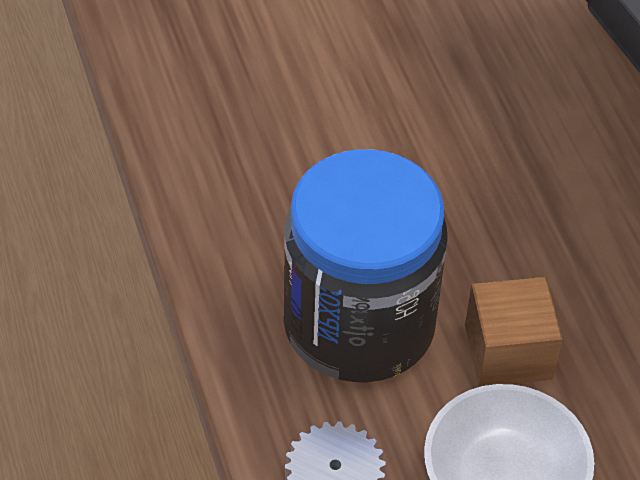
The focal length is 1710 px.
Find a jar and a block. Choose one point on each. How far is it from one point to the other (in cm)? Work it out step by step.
Jar: pixel (363, 265), depth: about 74.9 cm
Block: pixel (513, 331), depth: about 80.0 cm
Offset in the image plane: about 7.8 cm
Depth offset = 80.0 - 74.9 = 5.1 cm
Distance = sqrt(offset in the image plane^2 + depth offset^2) = sqrt(7.8^2 + 5.1^2) = 9.3 cm
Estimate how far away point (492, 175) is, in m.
0.90
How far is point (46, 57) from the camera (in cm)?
178.4
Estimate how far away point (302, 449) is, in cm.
78.4
